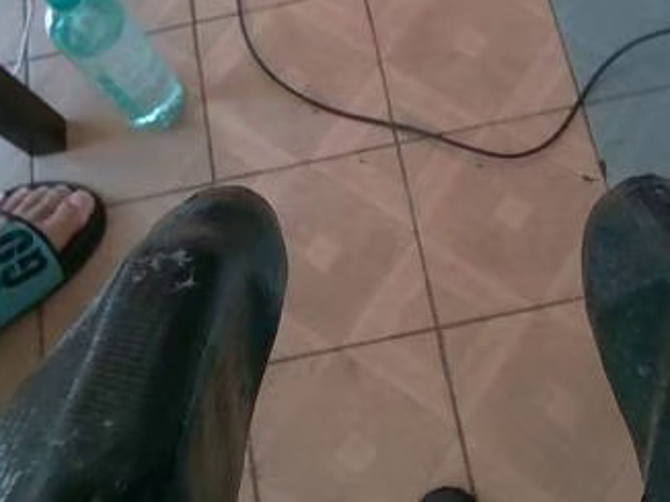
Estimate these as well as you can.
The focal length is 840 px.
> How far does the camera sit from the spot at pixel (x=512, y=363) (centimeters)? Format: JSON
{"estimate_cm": 79.9}
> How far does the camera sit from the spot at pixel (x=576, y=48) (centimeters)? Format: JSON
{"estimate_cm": 86.7}
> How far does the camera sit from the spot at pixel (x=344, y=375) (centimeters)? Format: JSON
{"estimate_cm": 81.7}
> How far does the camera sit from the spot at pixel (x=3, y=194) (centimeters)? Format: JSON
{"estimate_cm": 88.8}
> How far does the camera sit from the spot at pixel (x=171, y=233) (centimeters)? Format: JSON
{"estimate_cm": 8.1}
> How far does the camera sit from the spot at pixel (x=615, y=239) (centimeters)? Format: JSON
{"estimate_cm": 9.1}
